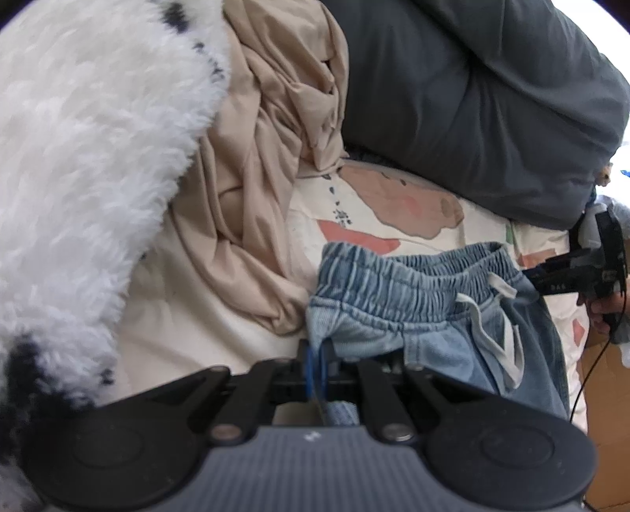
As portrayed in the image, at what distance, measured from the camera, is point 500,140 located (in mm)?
325

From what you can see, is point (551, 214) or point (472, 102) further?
point (551, 214)

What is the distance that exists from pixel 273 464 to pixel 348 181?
29.4 centimetres

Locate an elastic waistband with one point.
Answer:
(425, 299)

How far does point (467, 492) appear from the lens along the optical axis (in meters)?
0.04

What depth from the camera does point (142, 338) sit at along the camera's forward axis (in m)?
0.14

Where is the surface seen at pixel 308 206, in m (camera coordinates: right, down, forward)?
(-0.008, -0.059, 0.253)

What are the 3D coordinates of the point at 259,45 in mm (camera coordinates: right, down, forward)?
(-38, -148, 143)

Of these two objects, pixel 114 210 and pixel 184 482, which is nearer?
pixel 184 482

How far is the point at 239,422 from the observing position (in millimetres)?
61

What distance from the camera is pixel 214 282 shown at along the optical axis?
0.520 feet

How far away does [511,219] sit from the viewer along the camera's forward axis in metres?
0.47

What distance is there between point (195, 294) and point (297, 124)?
0.459 feet

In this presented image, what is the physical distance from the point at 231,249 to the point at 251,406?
12.0cm

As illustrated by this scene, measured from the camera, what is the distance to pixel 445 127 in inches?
12.18

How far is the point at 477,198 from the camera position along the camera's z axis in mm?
415

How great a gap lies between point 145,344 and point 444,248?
0.33 meters

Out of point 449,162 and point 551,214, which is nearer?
point 449,162
